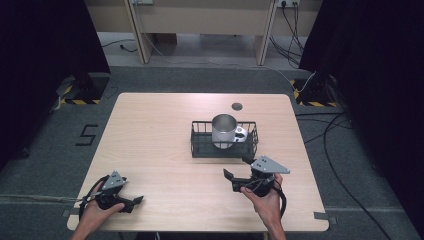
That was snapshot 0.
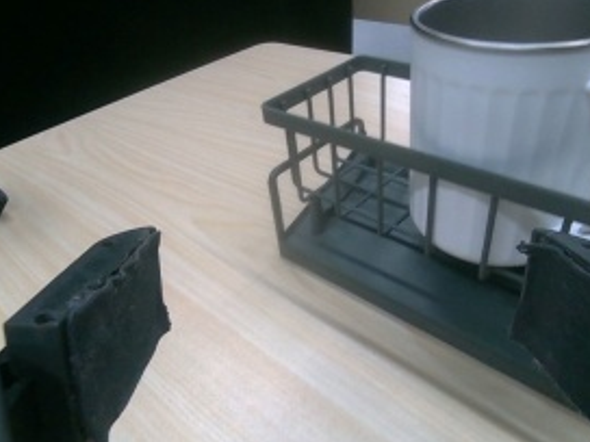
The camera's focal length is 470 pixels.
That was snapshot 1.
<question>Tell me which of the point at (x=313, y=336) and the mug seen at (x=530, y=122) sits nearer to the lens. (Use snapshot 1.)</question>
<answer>The mug seen at (x=530, y=122).</answer>
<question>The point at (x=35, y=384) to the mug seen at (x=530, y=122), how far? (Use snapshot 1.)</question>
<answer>165 millimeters.</answer>
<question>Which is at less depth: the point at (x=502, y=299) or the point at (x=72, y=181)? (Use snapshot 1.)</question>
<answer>The point at (x=502, y=299).</answer>
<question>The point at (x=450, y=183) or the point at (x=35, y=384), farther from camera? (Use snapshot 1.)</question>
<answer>The point at (x=450, y=183).</answer>
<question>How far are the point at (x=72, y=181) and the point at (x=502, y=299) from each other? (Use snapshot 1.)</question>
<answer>361 millimeters.</answer>
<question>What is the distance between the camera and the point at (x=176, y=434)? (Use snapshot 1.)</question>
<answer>216 millimeters.</answer>
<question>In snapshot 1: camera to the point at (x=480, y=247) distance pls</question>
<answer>206 millimeters.</answer>
